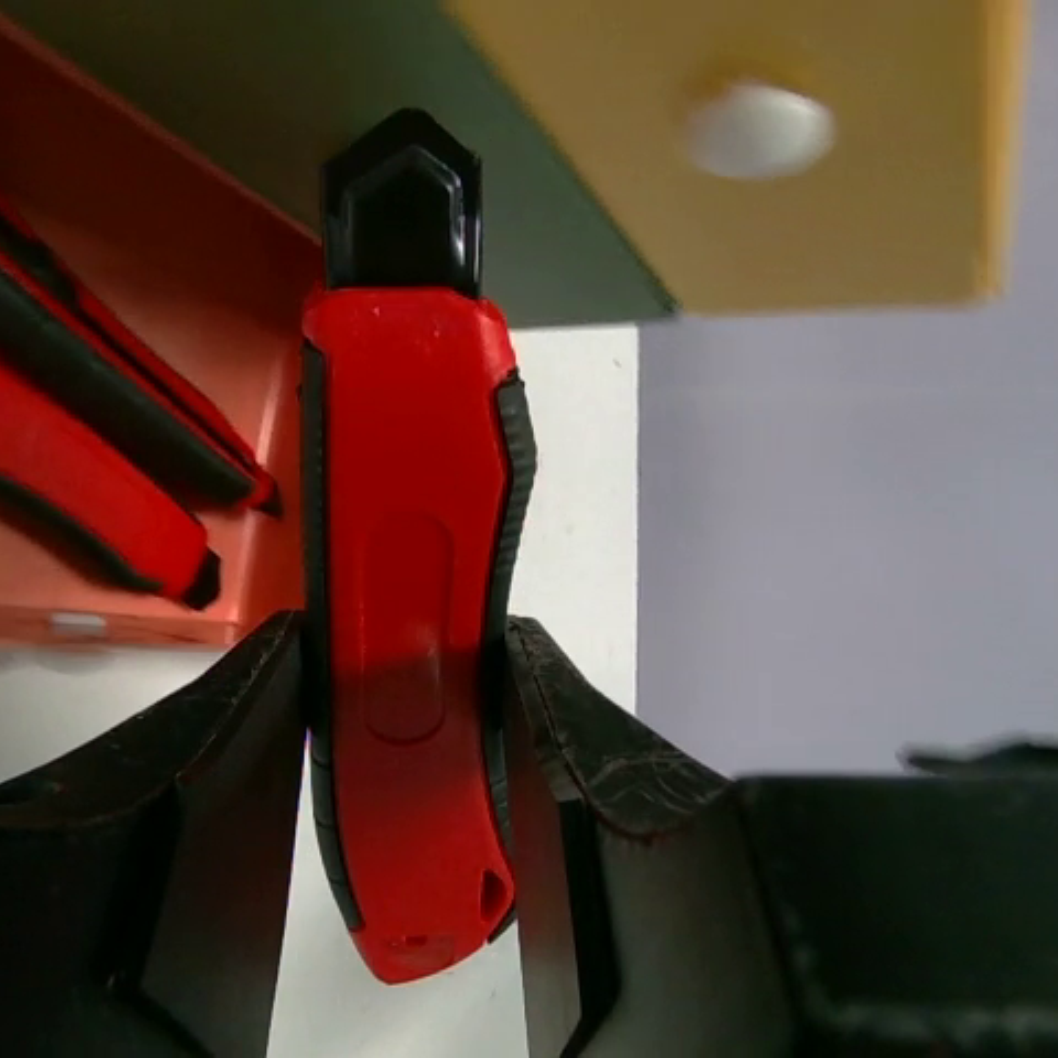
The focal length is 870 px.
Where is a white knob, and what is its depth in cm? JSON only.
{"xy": [759, 131], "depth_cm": 13.6}
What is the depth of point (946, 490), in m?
0.595
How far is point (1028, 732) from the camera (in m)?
0.589
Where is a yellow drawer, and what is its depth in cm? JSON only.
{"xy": [898, 219], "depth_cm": 16.5}
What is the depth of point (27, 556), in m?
0.235
